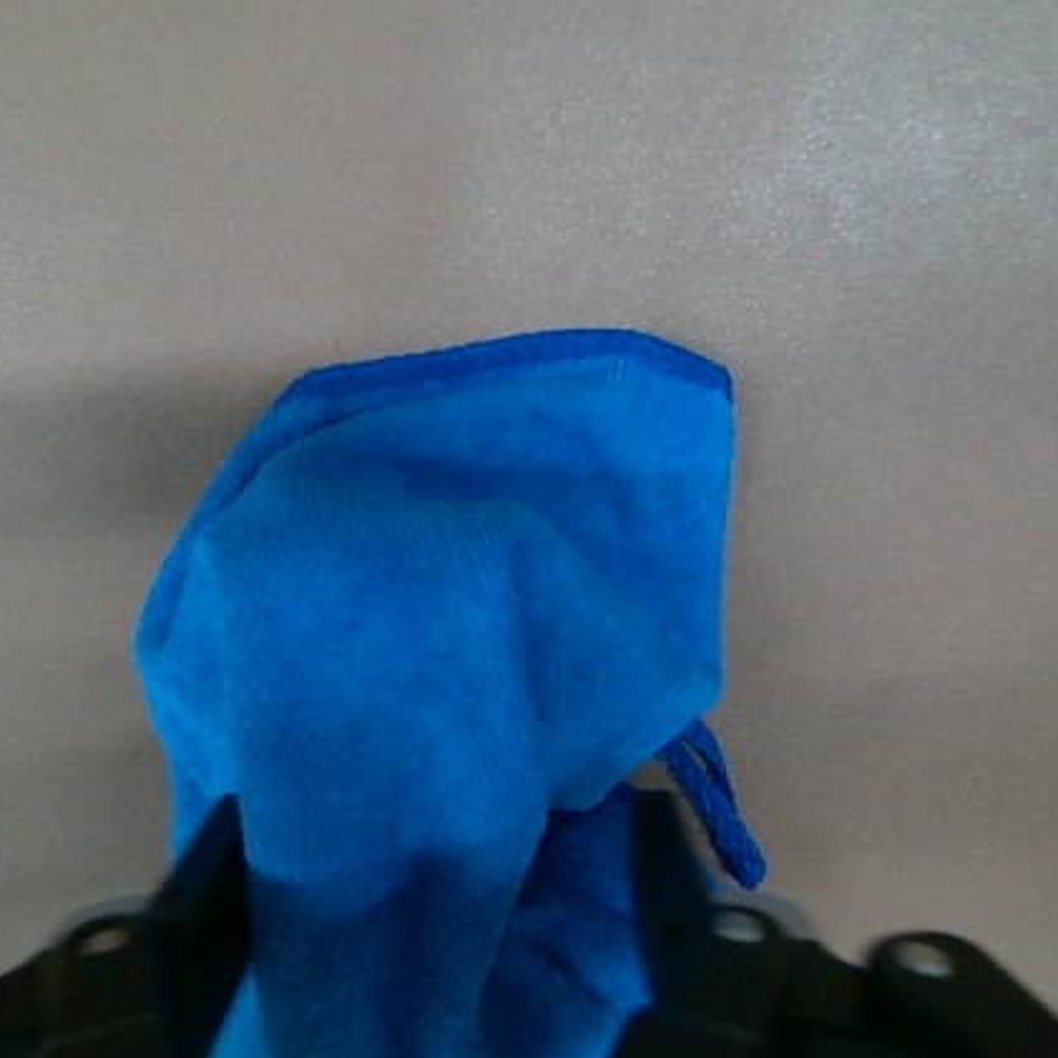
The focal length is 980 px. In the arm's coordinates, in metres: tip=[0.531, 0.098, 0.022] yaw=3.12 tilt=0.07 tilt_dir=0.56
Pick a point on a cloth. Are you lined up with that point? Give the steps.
Cloth: at (453, 579)
Where the gripper would land: (446, 837)
Gap right in the image ≈ 0.005 m
Gap up in the image ≈ 0.052 m
Image right, in the arm's axes = (cos(yaw), sin(yaw)) = (cos(3.12), sin(3.12)) = (-1.000, 0.022)
Image up, in the arm's axes = (-sin(yaw), cos(yaw)) = (-0.022, -1.000)
Move = gap right × image right + gap up × image up = 0.005 × (-1.000, 0.022) + 0.052 × (-0.022, -1.000) = (-0.006, -0.052) m
Goal = tip + move = (0.531, 0.098) + (-0.006, -0.052) = (0.525, 0.046) m
Distance to move = √((-0.006)² + (-0.052)²) = 0.052 m
Lined up (within 0.02 m)? 0.052 ≥ 0.02, so no
